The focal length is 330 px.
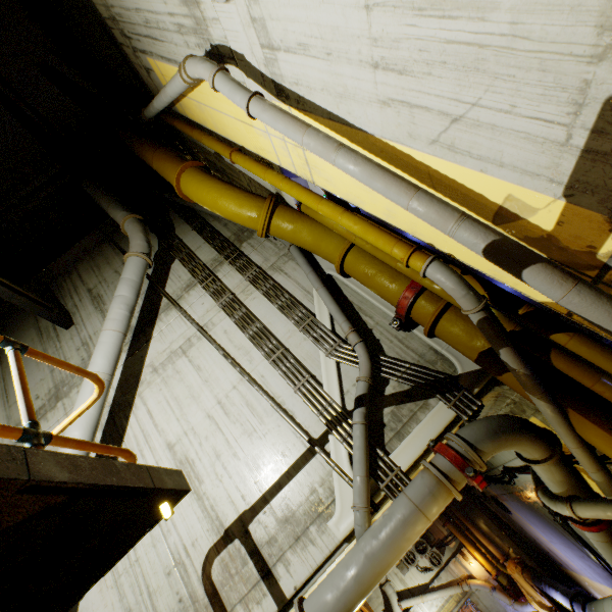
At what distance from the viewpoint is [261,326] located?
7.10 m

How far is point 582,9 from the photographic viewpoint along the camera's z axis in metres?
1.78

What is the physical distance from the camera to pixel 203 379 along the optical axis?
23.0 feet

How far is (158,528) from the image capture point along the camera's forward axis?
5710 millimetres

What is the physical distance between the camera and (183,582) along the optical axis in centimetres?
518

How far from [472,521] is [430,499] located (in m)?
17.9

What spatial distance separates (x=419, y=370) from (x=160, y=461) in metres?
5.25

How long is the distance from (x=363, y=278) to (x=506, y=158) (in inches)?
147

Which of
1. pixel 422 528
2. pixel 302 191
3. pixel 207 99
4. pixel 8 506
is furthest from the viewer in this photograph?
pixel 207 99

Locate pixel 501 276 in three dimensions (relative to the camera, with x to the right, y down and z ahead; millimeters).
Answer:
(2208, -329, 3721)

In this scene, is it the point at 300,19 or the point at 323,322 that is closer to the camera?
the point at 300,19

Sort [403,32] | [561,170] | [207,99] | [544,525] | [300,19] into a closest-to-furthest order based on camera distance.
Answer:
[561,170] < [403,32] < [300,19] < [207,99] < [544,525]

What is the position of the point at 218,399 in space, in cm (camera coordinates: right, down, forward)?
(-180, 192, 667)

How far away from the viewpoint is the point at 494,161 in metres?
2.79

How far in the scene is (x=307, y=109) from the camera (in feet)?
14.0

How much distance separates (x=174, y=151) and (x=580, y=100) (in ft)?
27.5

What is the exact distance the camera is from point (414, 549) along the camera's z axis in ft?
59.5

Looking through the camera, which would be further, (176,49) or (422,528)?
(176,49)

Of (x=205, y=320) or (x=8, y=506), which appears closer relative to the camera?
(x=8, y=506)

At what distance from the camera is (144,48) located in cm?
723

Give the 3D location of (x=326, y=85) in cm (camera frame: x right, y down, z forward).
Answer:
(23, -246, 368)

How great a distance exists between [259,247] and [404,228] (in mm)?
4838

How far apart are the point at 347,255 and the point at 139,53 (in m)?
6.95
